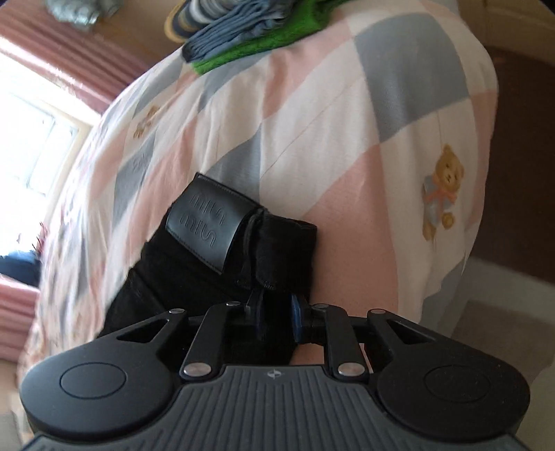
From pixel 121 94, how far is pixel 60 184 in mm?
1690

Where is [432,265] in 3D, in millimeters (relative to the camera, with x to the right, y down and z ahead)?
(114, 22, 163)

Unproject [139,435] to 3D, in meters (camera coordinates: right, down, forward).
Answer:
(-0.026, 0.039, 0.033)

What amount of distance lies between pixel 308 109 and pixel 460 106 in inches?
5.70

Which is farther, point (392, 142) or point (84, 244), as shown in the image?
point (84, 244)

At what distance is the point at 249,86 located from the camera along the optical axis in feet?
0.951

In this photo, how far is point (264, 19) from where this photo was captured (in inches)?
10.04

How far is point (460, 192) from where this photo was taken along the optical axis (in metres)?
0.170

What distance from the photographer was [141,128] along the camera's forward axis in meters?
0.457

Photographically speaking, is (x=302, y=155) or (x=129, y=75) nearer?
(x=302, y=155)

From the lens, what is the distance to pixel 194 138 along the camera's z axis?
319mm

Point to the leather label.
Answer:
(207,228)

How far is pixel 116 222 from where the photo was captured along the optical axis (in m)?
0.401

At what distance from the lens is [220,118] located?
0.973 feet

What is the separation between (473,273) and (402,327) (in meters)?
0.653

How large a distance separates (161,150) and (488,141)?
0.441 metres

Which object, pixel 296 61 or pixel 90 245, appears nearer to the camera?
pixel 296 61

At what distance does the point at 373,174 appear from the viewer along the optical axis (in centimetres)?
16.7
